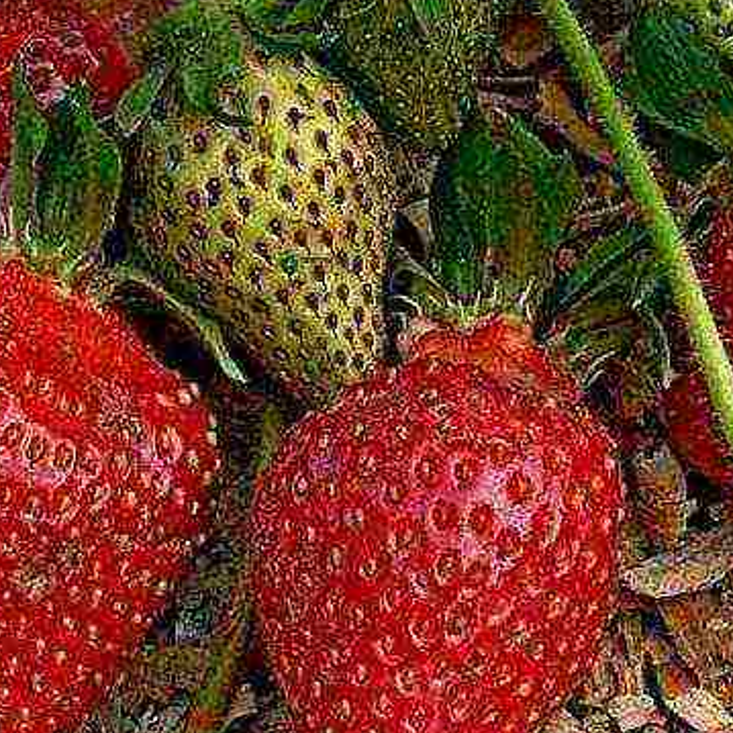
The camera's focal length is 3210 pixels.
How far away from the viewer does the surface at (82, 646) sit? Round it.
Answer:
25 cm
Q: distance between the unripe green strawberry at (278, 219) and the wood chip at (695, 562)? Round it.
Answer:
4 cm
What depth does the camera see the unripe green strawberry at (278, 219) at? Round it.
Answer:
25 cm
Along the viewing direction, how far away is the strawberry at (15, 456)? Round it.
Answer:
24 cm
How far is the surface at (403, 96) from the surface at (82, 646)? Round it.
Answer:
5 cm
If I drew a straight line from the surface at (90, 60) to the strawberry at (15, 456), how long would it be? Round it.
Answer:
4 cm
